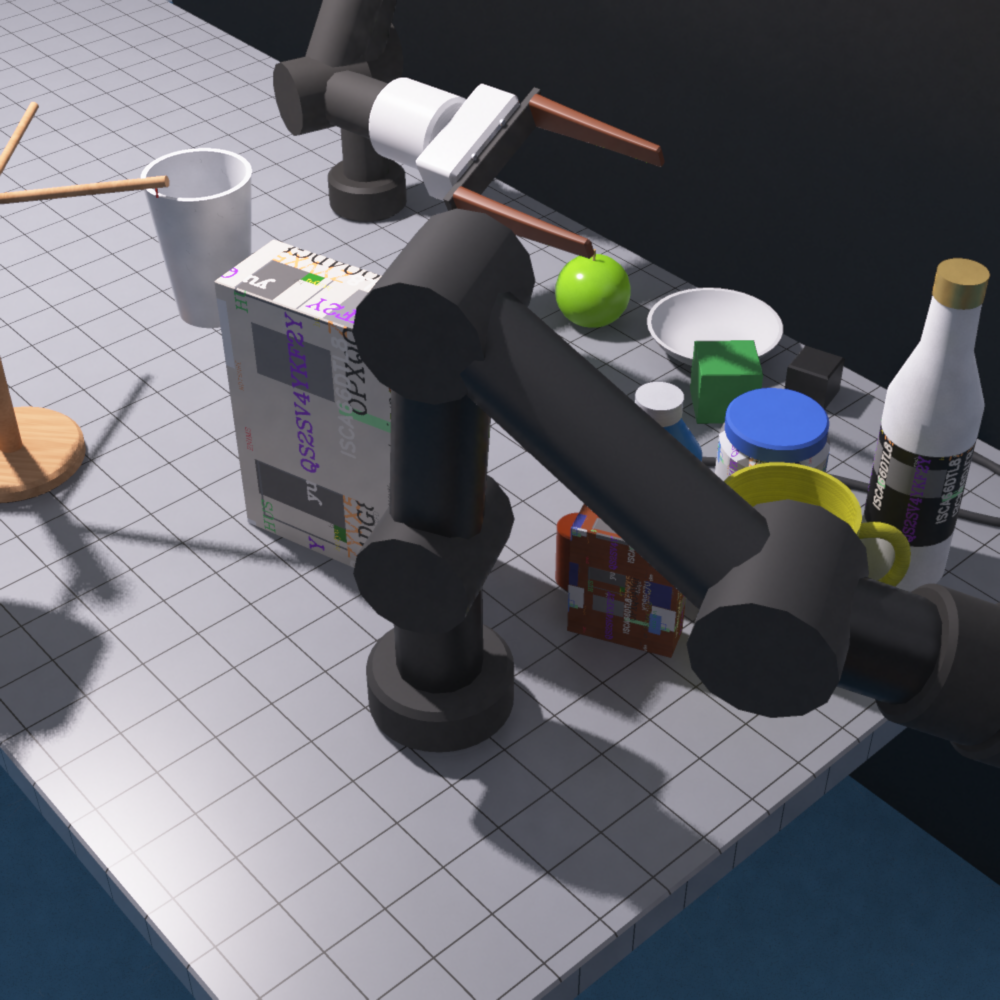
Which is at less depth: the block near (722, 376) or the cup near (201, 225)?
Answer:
cup
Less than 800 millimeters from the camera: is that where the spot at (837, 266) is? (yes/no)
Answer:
No
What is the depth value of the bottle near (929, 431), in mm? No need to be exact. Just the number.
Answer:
959
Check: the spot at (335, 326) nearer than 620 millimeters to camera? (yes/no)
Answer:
No
